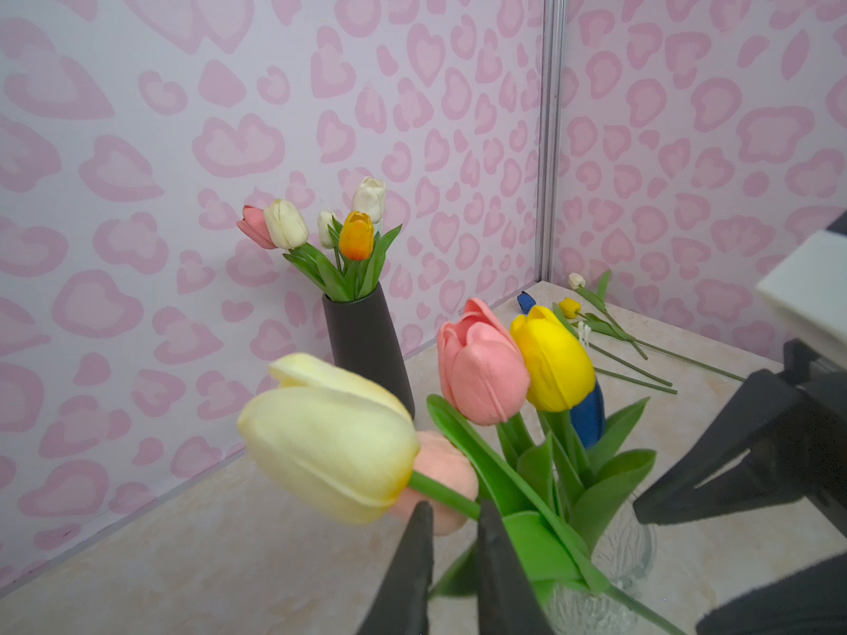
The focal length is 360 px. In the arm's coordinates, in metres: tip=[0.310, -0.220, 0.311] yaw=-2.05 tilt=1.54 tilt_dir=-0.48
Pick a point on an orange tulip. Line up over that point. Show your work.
Orange tulip: at (357, 230)
Going straight down, the gripper lands at: (458, 600)
Offset right in the image ≈ -0.081 m
Offset up in the image ≈ 0.261 m
Image right, in the arm's axes = (cos(yaw), sin(yaw)) = (cos(-2.05), sin(-2.05)) = (-0.461, -0.887)
Image up, in the arm's axes = (-sin(yaw), cos(yaw)) = (0.887, -0.461)
Move = offset right × image right + offset up × image up = -0.081 × (-0.461, -0.887) + 0.261 × (0.887, -0.461) = (0.269, -0.048) m
Target = tip + move = (0.310, -0.220) + (0.269, -0.048) = (0.579, -0.268) m
Length of the move = √(0.269² + (-0.048)²) = 0.273 m
Lined up before the move (within 0.02 m)? 0.273 ≥ 0.02, so no
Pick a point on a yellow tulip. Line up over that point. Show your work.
Yellow tulip: at (558, 362)
Going straight down, the gripper lands at: (458, 600)
Offset right in the image ≈ 0.048 m
Offset up in the image ≈ 0.066 m
Image right, in the arm's axes = (cos(yaw), sin(yaw)) = (cos(-2.05), sin(-2.05)) = (-0.461, -0.887)
Image up, in the arm's axes = (-sin(yaw), cos(yaw)) = (0.887, -0.461)
Move = offset right × image right + offset up × image up = 0.048 × (-0.461, -0.887) + 0.066 × (0.887, -0.461) = (0.036, -0.073) m
Target = tip + move = (0.310, -0.220) + (0.036, -0.073) = (0.346, -0.293) m
Length of the move = √(0.036² + (-0.073)²) = 0.081 m
Lined up before the move (within 0.02 m)? 0.081 ≥ 0.02, so no
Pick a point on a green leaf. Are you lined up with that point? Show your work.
Green leaf: at (629, 466)
Going straight down, the gripper lands at: (458, 600)
Offset right in the image ≈ 0.089 m
Offset up in the image ≈ 0.069 m
Image right, in the arm's axes = (cos(yaw), sin(yaw)) = (cos(-2.05), sin(-2.05)) = (-0.461, -0.887)
Image up, in the arm's axes = (-sin(yaw), cos(yaw)) = (0.887, -0.461)
Move = offset right × image right + offset up × image up = 0.089 × (-0.461, -0.887) + 0.069 × (0.887, -0.461) = (0.020, -0.111) m
Target = tip + move = (0.310, -0.220) + (0.020, -0.111) = (0.330, -0.331) m
Length of the move = √(0.020² + (-0.111)²) = 0.113 m
Lined up (within 0.02 m)? 0.113 ≥ 0.02, so no
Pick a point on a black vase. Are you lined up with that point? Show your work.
Black vase: at (361, 329)
Going straight down, the gripper lands at: (458, 600)
Offset right in the image ≈ -0.112 m
Offset up in the image ≈ 0.309 m
Image right, in the arm's axes = (cos(yaw), sin(yaw)) = (cos(-2.05), sin(-2.05)) = (-0.461, -0.887)
Image up, in the arm's axes = (-sin(yaw), cos(yaw)) = (0.887, -0.461)
Move = offset right × image right + offset up × image up = -0.112 × (-0.461, -0.887) + 0.309 × (0.887, -0.461) = (0.326, -0.043) m
Target = tip + move = (0.310, -0.220) + (0.326, -0.043) = (0.636, -0.263) m
Length of the move = √(0.326² + (-0.043)²) = 0.329 m
Lined up (within 0.02 m)? 0.329 ≥ 0.02, so no
